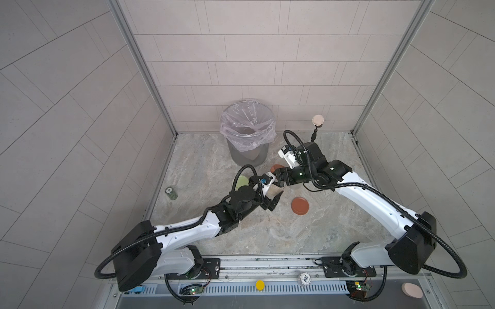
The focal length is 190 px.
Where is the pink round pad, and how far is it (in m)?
(406, 288), 0.681 m
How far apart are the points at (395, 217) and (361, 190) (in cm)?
8.8
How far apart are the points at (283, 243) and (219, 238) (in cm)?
27.6
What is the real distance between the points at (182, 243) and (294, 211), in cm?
54.9
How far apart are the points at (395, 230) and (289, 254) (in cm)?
47.5
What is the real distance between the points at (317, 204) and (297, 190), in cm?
11.1
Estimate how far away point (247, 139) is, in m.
0.843
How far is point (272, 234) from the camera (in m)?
0.829
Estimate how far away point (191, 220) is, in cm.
51.8
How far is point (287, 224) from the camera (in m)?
0.859
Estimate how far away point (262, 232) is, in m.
0.834
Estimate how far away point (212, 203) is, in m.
0.916
